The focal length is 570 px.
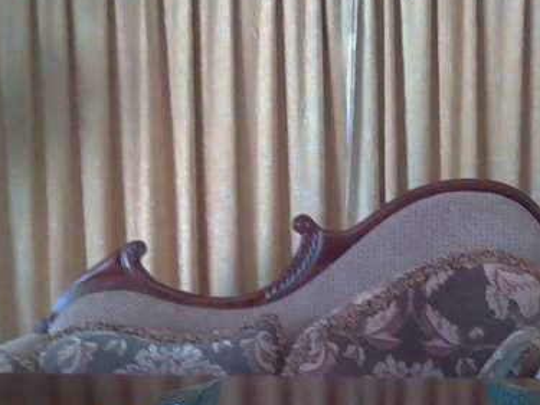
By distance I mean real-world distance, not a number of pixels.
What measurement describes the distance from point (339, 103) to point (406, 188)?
17.23 inches

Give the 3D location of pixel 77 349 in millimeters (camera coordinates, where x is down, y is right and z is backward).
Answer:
(412, -535, -1592)

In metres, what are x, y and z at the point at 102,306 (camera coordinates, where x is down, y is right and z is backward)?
(0.331, -0.523, -1.810)

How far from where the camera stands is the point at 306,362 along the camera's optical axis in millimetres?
1481

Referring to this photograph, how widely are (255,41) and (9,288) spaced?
4.880ft

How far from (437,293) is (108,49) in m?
1.73

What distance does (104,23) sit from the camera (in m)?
2.47

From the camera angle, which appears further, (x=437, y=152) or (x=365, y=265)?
(x=437, y=152)

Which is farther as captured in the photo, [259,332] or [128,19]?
[128,19]

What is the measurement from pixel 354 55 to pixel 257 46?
0.40 m

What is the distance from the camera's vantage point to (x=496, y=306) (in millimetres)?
1403

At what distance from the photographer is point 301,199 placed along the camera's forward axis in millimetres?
2309

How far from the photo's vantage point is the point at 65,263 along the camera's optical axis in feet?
8.23

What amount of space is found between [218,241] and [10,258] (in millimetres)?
913

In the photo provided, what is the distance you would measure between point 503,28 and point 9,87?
2045mm

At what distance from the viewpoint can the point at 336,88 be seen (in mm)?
2305

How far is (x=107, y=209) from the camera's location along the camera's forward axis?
2.47 metres

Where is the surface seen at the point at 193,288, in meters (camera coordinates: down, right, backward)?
(0.365, -0.315, -2.377)

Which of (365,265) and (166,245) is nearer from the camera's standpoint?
(365,265)

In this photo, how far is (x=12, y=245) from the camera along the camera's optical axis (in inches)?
99.42

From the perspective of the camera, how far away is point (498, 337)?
4.520 ft
